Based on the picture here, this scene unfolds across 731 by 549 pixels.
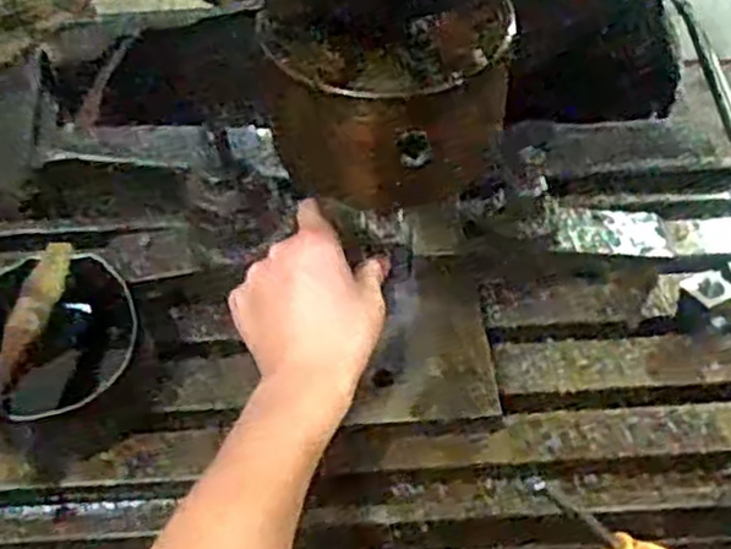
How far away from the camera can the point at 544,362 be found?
533mm

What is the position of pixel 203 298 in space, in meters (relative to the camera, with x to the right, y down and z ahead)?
(-0.105, 0.015, 0.570)

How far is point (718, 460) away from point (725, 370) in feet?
0.181

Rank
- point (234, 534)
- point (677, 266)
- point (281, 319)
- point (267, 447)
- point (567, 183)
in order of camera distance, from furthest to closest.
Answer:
point (567, 183)
point (677, 266)
point (281, 319)
point (267, 447)
point (234, 534)

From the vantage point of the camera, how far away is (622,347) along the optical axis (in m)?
0.538

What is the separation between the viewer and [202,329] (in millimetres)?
556

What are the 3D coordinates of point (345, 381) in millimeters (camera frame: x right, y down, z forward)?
(-10, 54, 441)

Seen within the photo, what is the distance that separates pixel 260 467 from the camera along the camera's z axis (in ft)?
1.246

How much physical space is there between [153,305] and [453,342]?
19.1cm

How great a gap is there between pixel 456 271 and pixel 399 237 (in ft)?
0.136

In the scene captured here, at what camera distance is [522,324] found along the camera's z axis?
0.547 meters

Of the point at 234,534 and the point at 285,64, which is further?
the point at 285,64

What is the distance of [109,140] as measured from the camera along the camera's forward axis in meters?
0.641

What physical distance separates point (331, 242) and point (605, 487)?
0.694 feet

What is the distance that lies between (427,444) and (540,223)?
0.151 meters

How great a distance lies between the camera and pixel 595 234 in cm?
54.1

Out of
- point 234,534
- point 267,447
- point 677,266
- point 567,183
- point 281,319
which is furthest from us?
point 567,183

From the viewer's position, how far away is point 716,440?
503mm

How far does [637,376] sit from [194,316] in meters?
0.277

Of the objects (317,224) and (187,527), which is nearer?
(187,527)

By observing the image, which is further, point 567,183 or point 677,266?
point 567,183

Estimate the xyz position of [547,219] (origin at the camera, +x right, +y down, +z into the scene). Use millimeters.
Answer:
(112, -33, 533)

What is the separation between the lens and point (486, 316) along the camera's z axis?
21.44 inches
